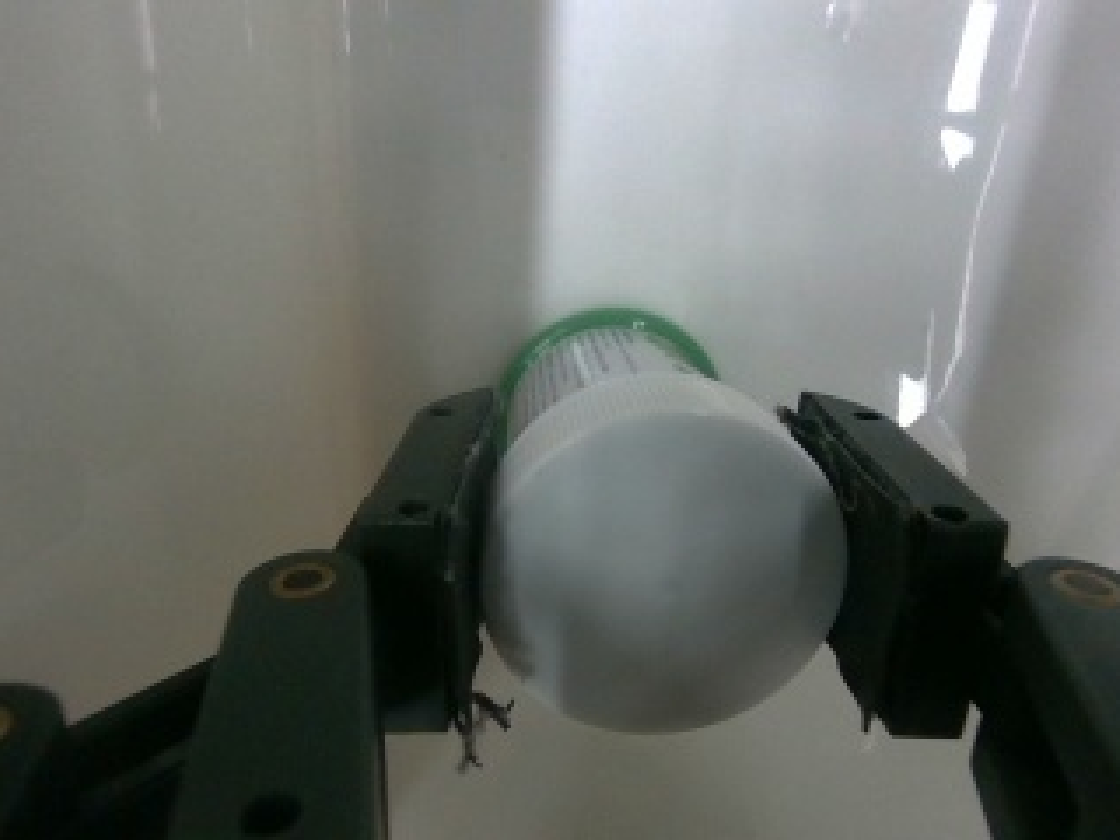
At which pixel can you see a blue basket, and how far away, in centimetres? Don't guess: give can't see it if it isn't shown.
can't see it
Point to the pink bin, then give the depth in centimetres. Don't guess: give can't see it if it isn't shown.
can't see it
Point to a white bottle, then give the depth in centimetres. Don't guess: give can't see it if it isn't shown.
(663, 568), 8 cm
